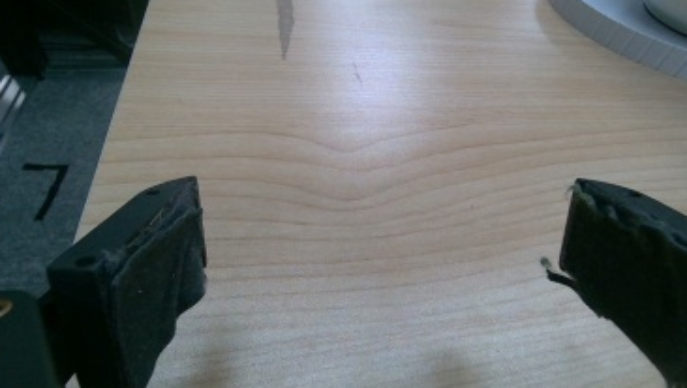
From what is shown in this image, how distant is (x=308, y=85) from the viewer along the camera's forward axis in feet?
0.62

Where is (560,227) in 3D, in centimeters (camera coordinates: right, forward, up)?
(8.0, 15.0, -1.2)

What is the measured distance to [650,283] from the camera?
74 millimetres

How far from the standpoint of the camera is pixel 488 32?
242mm

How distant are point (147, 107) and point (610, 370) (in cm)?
18.8

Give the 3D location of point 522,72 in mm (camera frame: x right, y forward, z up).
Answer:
(96, 217, 65)

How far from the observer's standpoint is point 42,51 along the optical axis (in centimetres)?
142.6

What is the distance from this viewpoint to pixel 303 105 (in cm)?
17.8

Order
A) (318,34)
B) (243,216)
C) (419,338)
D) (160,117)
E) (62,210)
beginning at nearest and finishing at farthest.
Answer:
(419,338), (243,216), (160,117), (318,34), (62,210)

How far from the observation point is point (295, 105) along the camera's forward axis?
178 millimetres

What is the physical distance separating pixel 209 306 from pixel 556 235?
120mm

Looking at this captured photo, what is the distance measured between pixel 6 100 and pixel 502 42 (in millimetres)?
1649

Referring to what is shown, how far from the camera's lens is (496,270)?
134mm

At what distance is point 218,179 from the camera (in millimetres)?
146

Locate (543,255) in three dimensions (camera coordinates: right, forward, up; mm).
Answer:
(69, 140, -21)

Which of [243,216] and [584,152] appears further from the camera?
[584,152]

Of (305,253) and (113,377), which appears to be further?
(305,253)

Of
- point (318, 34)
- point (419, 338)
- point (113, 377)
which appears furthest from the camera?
point (318, 34)

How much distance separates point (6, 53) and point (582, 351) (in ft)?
5.76

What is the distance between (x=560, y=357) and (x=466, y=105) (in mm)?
116

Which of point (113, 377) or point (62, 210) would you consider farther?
point (62, 210)

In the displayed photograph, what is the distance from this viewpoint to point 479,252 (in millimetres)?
139

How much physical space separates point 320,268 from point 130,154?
0.277ft
